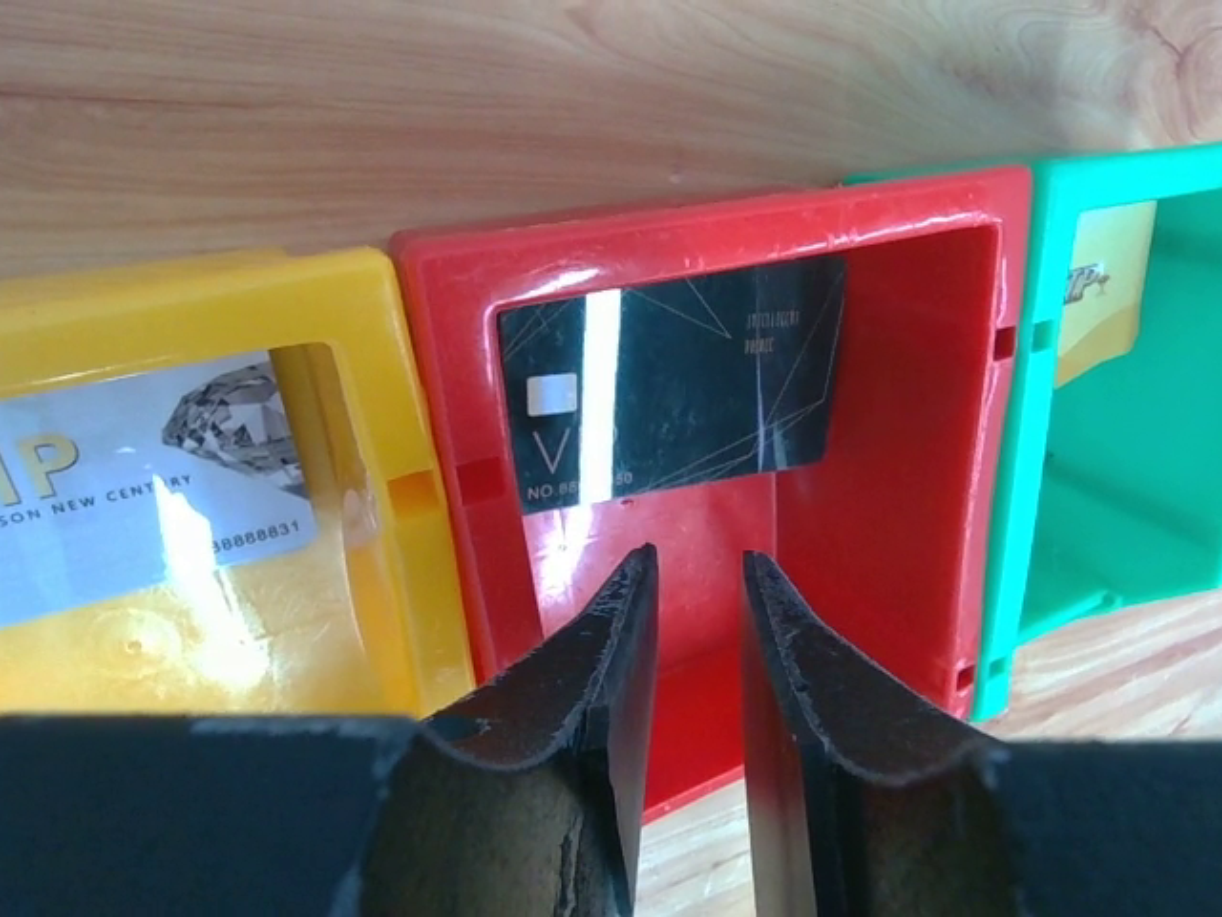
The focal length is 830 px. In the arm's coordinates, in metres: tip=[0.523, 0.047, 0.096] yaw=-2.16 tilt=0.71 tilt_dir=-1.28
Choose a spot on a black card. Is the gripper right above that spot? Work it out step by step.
Black card: at (665, 373)
Where the gripper would land: (602, 480)
Error right in the image ≈ 0.016 m
Error up in the image ≈ 0.024 m
Image right, in the arm's axes = (cos(yaw), sin(yaw)) = (cos(-2.16), sin(-2.16)) = (-0.556, -0.831)
Image up, in the arm's axes = (-sin(yaw), cos(yaw)) = (0.831, -0.556)
Move = error right × image right + error up × image up = 0.016 × (-0.556, -0.831) + 0.024 × (0.831, -0.556) = (0.011, -0.027) m
Goal = tip + move = (0.523, 0.047) + (0.011, -0.027) = (0.534, 0.020) m
Length of the move = √(0.011² + (-0.027)²) = 0.029 m
Lined up (within 0.02 m)? 0.029 ≥ 0.02, so no
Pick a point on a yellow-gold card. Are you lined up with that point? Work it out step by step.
Yellow-gold card: at (1116, 228)
Where the gripper would land: (602, 480)
Error right in the image ≈ 0.159 m
Error up in the image ≈ 0.051 m
Image right, in the arm's axes = (cos(yaw), sin(yaw)) = (cos(-2.16), sin(-2.16)) = (-0.556, -0.831)
Image up, in the arm's axes = (-sin(yaw), cos(yaw)) = (0.831, -0.556)
Move = error right × image right + error up × image up = 0.159 × (-0.556, -0.831) + 0.051 × (0.831, -0.556) = (-0.046, -0.160) m
Goal = tip + move = (0.523, 0.047) + (-0.046, -0.160) = (0.477, -0.113) m
Length of the move = √((-0.046)² + (-0.160)²) = 0.166 m
Lined up (within 0.02 m)? 0.166 ≥ 0.02, so no
